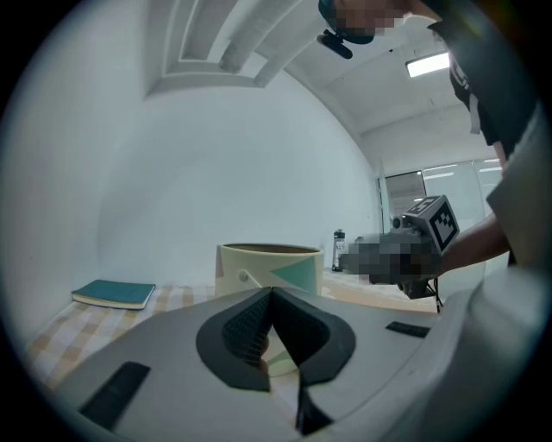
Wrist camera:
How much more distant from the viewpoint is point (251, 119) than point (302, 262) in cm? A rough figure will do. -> Close to 42 centimetres.
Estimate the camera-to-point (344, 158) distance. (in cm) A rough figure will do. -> Depth: 124 centimetres.
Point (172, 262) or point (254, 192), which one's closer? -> It looks like point (172, 262) is nearer.
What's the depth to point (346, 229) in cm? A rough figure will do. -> Depth: 110 centimetres.
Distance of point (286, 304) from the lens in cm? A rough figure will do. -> About 8 centimetres from the camera.
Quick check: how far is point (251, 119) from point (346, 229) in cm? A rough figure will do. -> About 111 centimetres apart.
